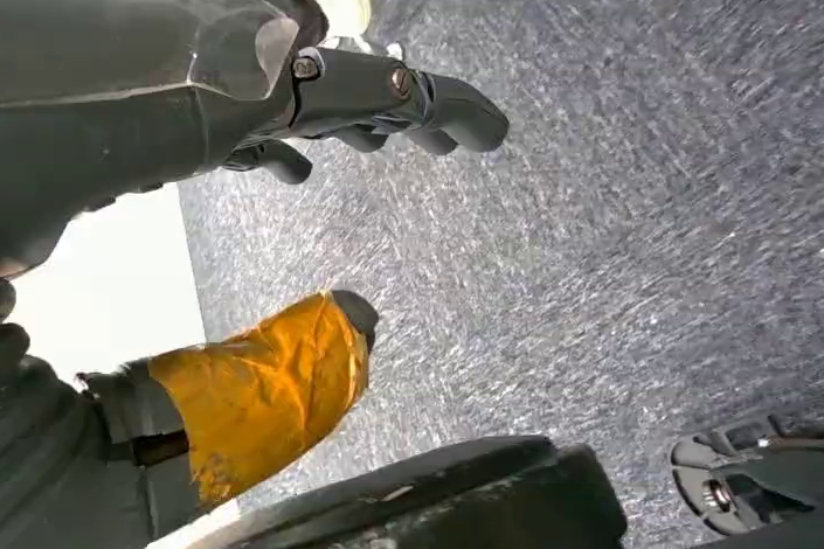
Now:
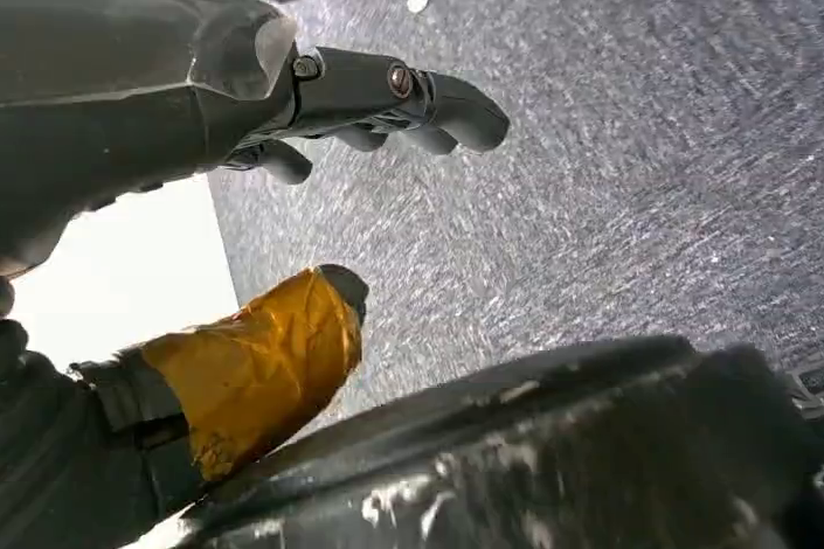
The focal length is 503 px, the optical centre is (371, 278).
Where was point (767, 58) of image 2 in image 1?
[695, 144]
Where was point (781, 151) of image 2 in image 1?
[708, 226]
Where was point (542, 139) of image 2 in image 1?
[503, 199]
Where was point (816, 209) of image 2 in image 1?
[737, 280]
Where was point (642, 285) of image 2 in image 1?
[590, 341]
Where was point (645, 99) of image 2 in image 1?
[593, 171]
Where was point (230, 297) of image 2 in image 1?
[198, 332]
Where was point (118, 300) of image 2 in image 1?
[83, 333]
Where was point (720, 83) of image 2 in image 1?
[657, 162]
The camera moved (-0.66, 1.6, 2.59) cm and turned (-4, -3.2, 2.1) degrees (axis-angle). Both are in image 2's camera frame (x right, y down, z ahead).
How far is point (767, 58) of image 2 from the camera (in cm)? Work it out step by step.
In image 1: (695, 144)
Lens distortion: small
With the camera's turn undone = (695, 144) rotated by (4, 3.2, -2.1) degrees = (738, 86)
Shift in x = 738 - 767 = -29 px
Pixels from centre = 738 - 371 = 367 px
Depth = (focal length * move right - pixels from centre * move ahead) / shift = (503 * (-0.66) - 367 * 2.59) / (-29) = (-331.98 - 950.53) / (-29) = -1282.51 / (-29) = 44.2 cm
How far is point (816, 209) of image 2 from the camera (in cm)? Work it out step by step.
In image 1: (737, 280)
Lens distortion: small
With the camera's turn undone = (737, 280) rotated by (4, 3.2, -2.1) degrees = (782, 230)
Shift in x = 782 - 816 = -34 px
Pixels from centre = 782 - 371 = 411 px
Depth = (focal length * move right - pixels from centre * move ahead) / shift = (503 * (-0.66) - 411 * 2.59) / (-34) = (-331.98 - 1064.49) / (-34) = -1396.47 / (-34) = 41.1 cm
